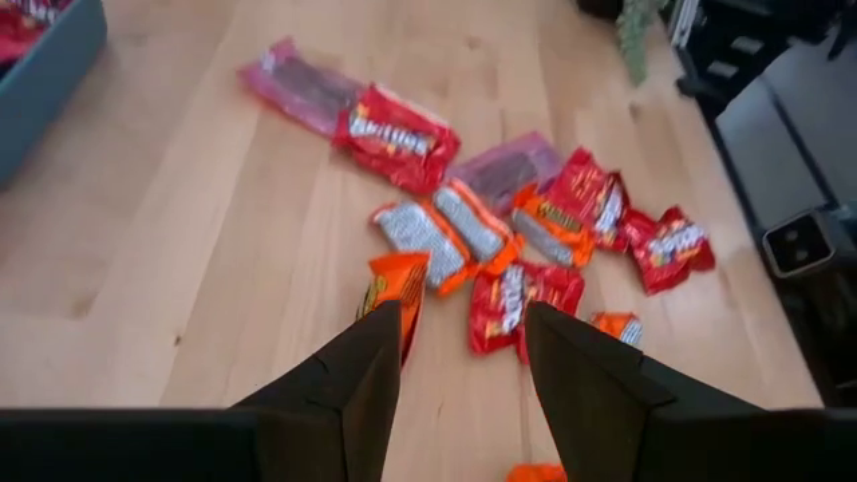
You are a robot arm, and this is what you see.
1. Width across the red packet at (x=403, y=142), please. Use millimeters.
Best guess: 88 millimeters.
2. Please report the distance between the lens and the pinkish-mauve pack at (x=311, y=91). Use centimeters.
Roughly 32.8 centimeters from the viewpoint.
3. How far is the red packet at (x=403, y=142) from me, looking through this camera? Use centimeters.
31.6 centimeters, roughly.
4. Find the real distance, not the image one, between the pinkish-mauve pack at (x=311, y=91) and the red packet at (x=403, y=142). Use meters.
The distance is about 0.083 meters.
